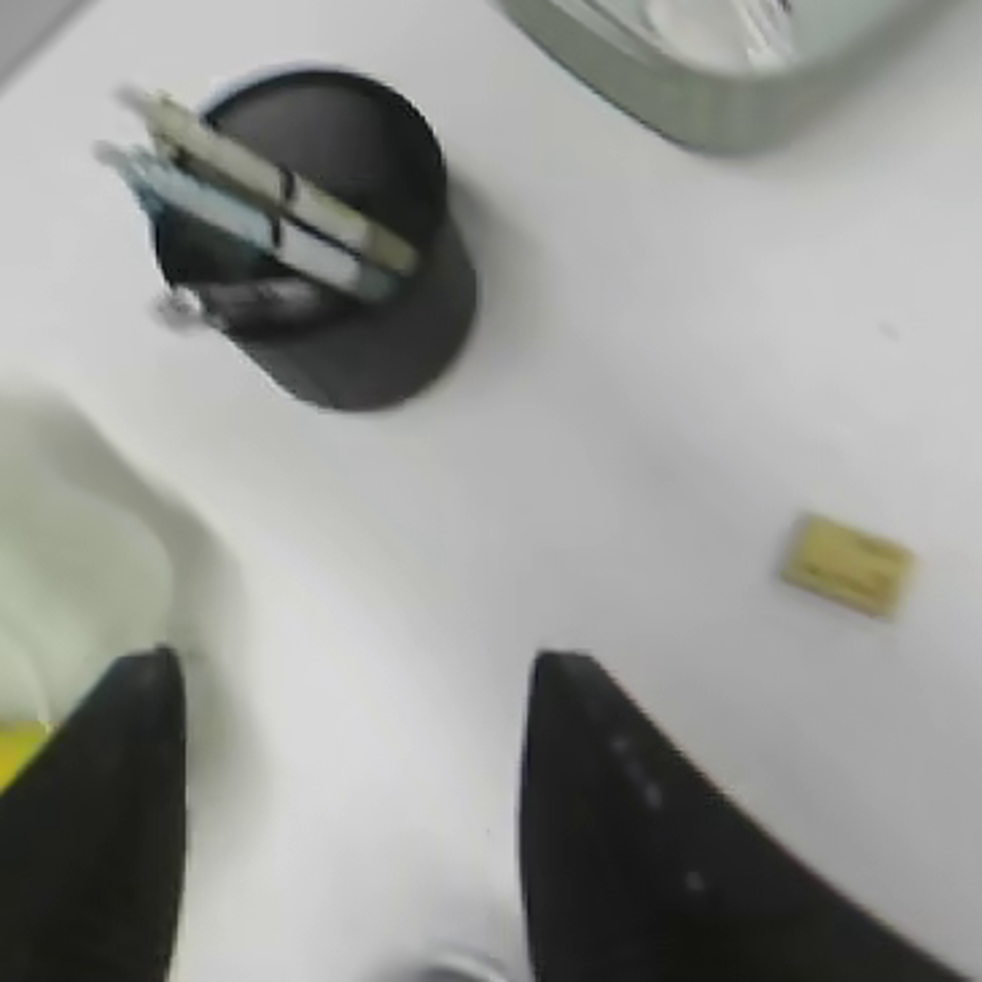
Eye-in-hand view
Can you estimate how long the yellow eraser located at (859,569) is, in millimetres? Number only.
33
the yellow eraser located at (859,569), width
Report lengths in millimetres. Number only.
22
